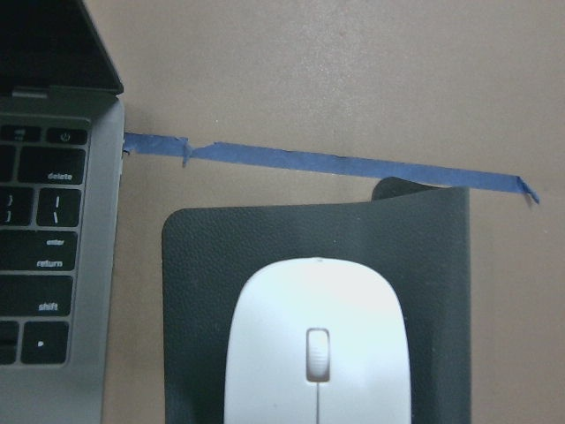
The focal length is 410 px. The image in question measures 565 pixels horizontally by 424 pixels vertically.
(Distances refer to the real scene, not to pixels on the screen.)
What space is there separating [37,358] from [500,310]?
0.710 feet

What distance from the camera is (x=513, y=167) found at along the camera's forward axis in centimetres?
22.8

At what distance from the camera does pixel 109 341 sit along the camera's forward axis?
17.7 cm

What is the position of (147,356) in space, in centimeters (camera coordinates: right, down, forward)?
(-5.9, 6.2, 17.8)

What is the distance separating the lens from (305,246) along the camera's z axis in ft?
0.652

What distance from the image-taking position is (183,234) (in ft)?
0.625

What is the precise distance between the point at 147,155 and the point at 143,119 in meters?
0.018

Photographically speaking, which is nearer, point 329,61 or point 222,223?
point 222,223

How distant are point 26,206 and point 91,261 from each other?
1.44 inches

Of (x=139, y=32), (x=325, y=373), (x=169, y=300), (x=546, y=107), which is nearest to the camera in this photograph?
(x=325, y=373)

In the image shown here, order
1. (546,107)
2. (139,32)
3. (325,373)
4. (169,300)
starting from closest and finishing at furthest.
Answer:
(325,373), (169,300), (139,32), (546,107)

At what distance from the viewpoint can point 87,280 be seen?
0.573ft

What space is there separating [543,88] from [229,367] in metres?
0.240

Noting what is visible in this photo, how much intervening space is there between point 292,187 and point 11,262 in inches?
5.00

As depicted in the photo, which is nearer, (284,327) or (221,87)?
(284,327)

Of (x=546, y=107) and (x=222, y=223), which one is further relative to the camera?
(x=546, y=107)

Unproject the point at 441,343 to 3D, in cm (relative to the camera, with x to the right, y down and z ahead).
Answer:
(7.2, 5.8, 18.6)

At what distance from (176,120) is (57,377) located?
0.405 ft

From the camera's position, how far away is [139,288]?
0.183m

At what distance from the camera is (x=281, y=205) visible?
20.0 cm

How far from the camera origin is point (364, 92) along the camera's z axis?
220mm

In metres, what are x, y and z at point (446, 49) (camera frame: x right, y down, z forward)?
(0.093, -0.094, 0.234)

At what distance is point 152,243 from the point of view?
0.188m
